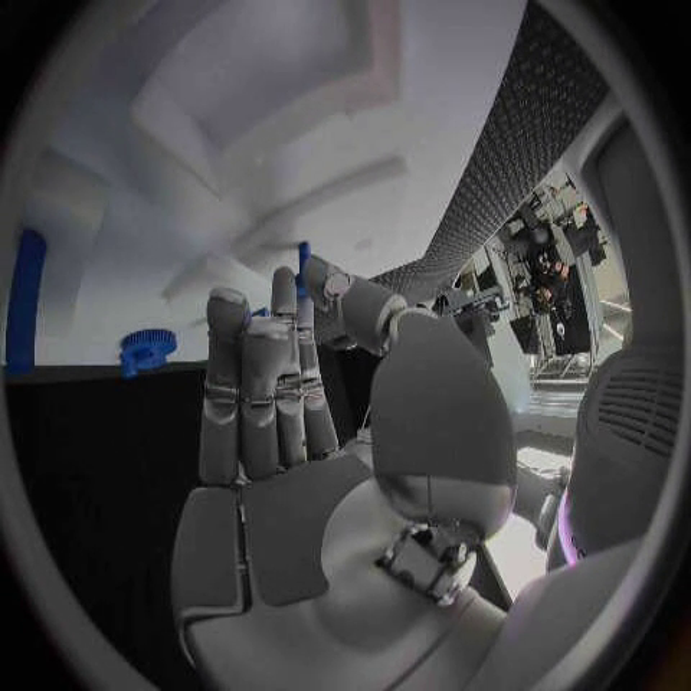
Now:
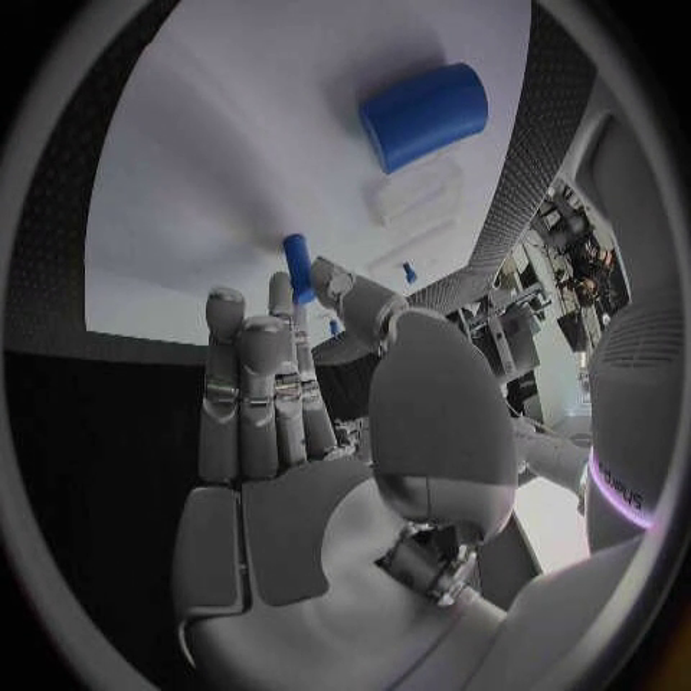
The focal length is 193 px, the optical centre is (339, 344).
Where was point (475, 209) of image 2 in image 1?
[446, 151]
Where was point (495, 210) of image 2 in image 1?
[477, 174]
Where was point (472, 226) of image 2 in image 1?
[437, 190]
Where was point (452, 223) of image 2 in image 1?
[397, 169]
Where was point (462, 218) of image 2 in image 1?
[419, 162]
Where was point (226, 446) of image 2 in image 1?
on the gripper
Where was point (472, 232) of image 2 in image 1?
[436, 202]
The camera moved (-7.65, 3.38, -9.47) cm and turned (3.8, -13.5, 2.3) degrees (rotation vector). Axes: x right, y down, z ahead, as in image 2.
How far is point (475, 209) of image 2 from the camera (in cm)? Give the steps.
Match in image 1: (446, 151)
Lens distortion: too large to triangulate
Depth ≈ 16.4 cm
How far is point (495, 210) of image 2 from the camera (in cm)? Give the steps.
Match in image 1: (477, 174)
Lens distortion: too large to triangulate
Depth ≈ 18.1 cm
